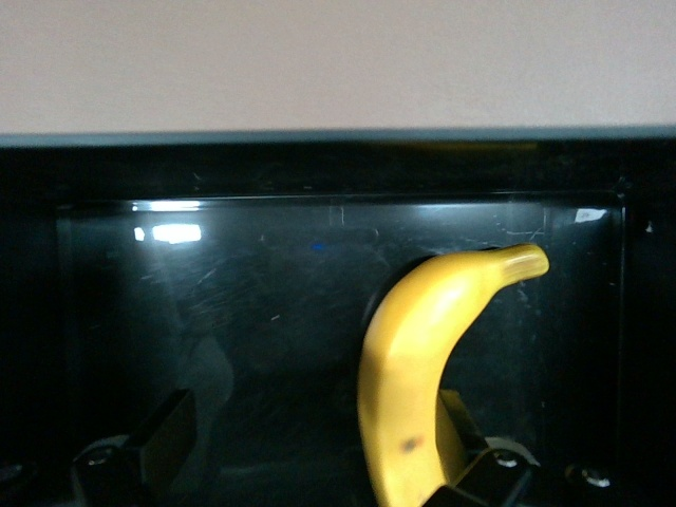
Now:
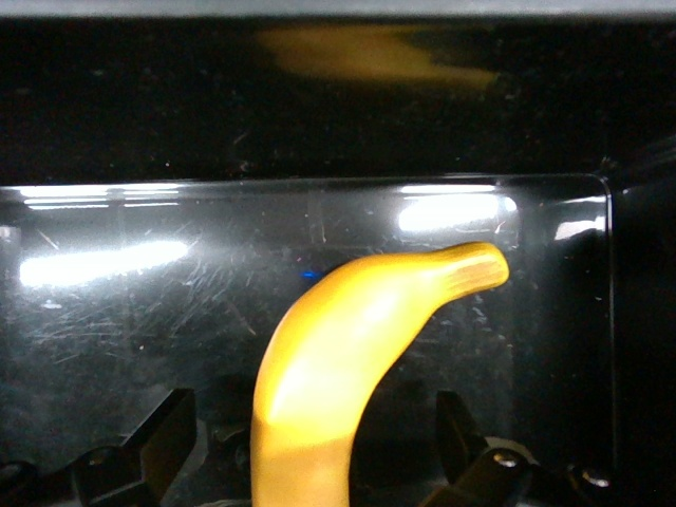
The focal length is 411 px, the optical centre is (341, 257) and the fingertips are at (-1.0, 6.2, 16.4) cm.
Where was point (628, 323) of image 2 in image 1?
[636, 313]
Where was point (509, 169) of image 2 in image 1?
[529, 187]
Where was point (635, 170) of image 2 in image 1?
[650, 191]
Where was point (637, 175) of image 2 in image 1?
[652, 195]
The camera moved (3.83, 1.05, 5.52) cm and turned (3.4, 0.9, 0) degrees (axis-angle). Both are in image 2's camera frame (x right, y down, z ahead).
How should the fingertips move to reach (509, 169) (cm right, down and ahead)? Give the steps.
Same point in image 1: (529, 187)
Lens distortion: small
With the camera's turn undone = (529, 187) rotated by (-3.4, -0.9, 0) degrees = (520, 212)
Shift in y = 212 - 169 = 43 px
Pixels from centre = 212 - 257 = -45 px
Depth = (focal length * move down - pixels from centre * move ahead) / shift = (411 * 1.05 - (-45) * 5.52) / 43 = (431.55 - (-248.4)) / 43 = 679.95 / 43 = 15.8 cm
Right of the camera = (x - centre x) * depth / focal length = (509 - 341) * 15.8 / 411 = 6.5 cm
Down from the camera = (y - centre y) * depth / focal length = (169 - 257) * 15.8 / 411 = -3.4 cm
Offset = (right, down, depth) - fingertips = (6.5, -3.4, 15.8) - (-1.0, 6.2, 16.4) = (7.5, -9.6, -0.6) cm
Between the fingers? no
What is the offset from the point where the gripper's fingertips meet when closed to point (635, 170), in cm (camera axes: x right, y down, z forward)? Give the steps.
Same point in image 1: (650, 191)
Lens distortion: small
With the camera's turn undone = (650, 191) rotated by (-3.4, -0.9, 0) degrees = (638, 216)
Shift in y = 216 - 170 = 46 px
Pixels from centre = 216 - 257 = -41 px
Depth = (focal length * move down - pixels from centre * move ahead) / shift = (411 * 1.05 - (-41) * 5.52) / 46 = (431.55 - (-226.32)) / 46 = 657.87 / 46 = 14.3 cm
Right of the camera ≈ 10.4 cm
Down from the camera ≈ -3.1 cm
Offset = (right, down, depth) - fingertips = (10.4, -3.1, 14.3) - (-1.0, 6.2, 16.4) = (11.4, -9.3, -2.1) cm
Between the fingers? no
